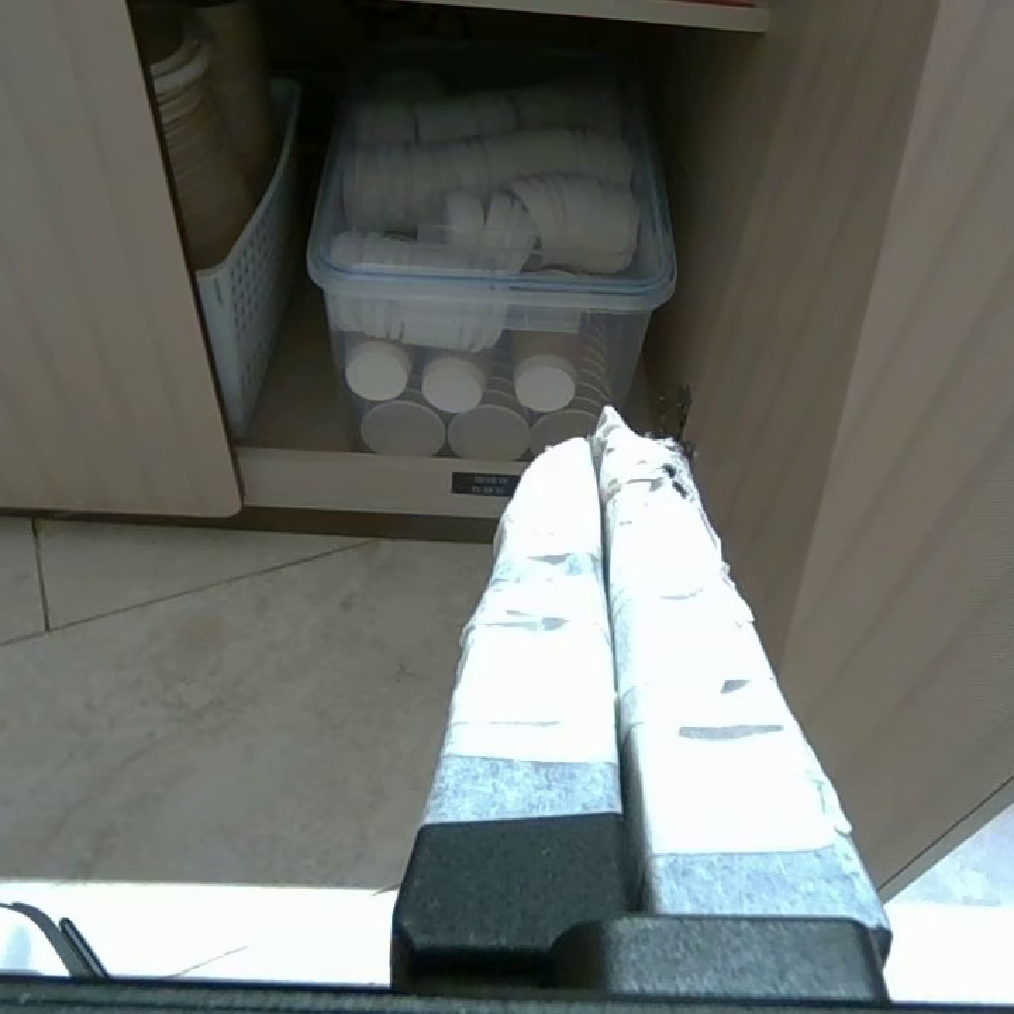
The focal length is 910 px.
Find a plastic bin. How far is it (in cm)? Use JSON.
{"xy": [492, 251], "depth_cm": 80.1}
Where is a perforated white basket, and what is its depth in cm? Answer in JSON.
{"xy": [247, 283], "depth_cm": 81.5}
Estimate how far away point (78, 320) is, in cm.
69.1
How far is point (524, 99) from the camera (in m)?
0.942
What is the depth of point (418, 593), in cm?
90.1
